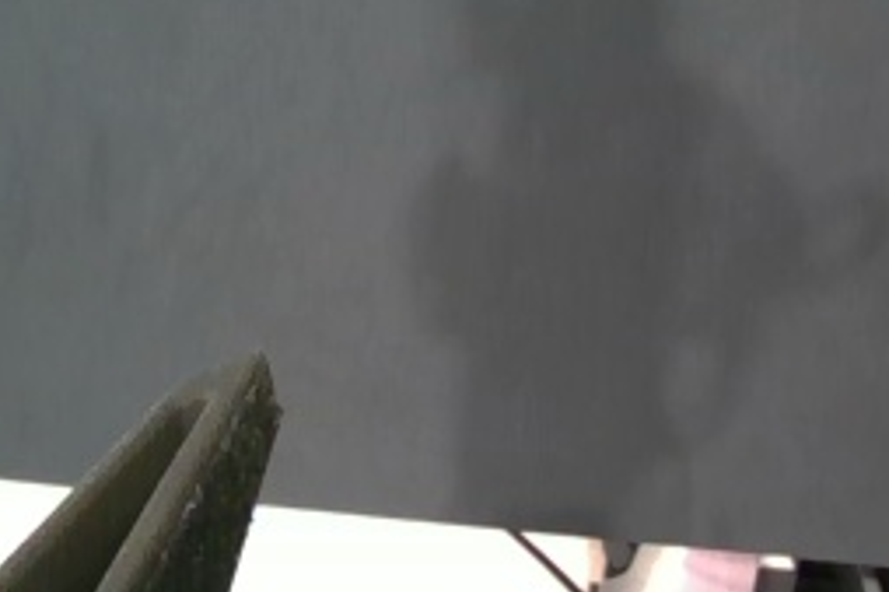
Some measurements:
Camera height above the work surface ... 381 mm.
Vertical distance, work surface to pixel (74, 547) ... 299 mm.
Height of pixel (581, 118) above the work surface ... 0 mm.
